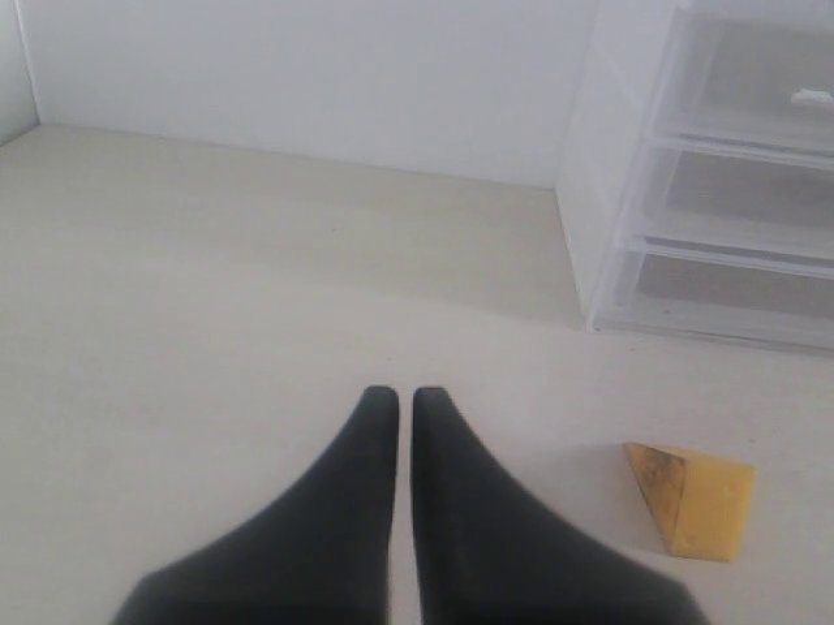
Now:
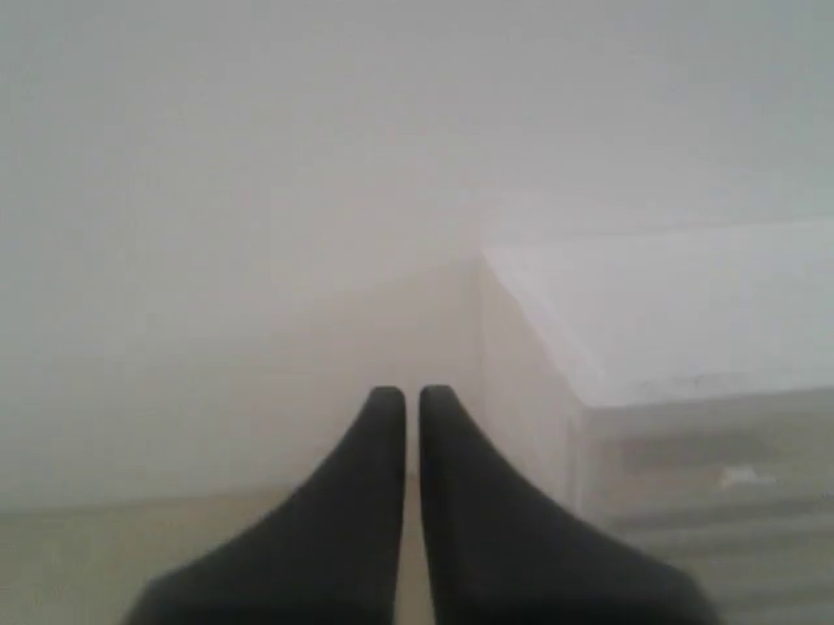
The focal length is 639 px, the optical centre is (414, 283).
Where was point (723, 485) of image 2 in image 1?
[812, 110]
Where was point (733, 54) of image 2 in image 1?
out of view
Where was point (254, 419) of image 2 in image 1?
[365, 89]
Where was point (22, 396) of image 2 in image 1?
[169, 22]
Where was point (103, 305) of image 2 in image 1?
out of view
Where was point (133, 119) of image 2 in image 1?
out of view
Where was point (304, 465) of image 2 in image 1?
[400, 148]
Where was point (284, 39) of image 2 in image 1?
out of view
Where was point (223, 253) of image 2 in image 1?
out of view
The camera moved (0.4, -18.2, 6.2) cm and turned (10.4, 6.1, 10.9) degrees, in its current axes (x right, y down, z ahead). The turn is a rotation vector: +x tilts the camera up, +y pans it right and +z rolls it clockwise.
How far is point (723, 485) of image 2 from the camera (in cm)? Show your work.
In image 1: (812, 110)
Lens distortion: small
Without the rotation = (812, 110) rotated by (-10.4, -6.1, -10.9) degrees = (685, 177)
Shift in y = 177 − 485 = -308 px
Pixels from centre = 177 − 283 = -106 px
Depth = (focal length × move down − pixels from centre × move ahead) ÷ shift = (639 × (-18.2) − (-106) × 6.2) ÷ (-308) = (-11629.8 − (-657.2)) ÷ (-308) = -10972.6 ÷ (-308) = 35.6 cm
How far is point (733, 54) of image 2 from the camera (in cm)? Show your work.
In image 1: out of view, so can't triangulate
Depth by eye ≈ 47.6 cm
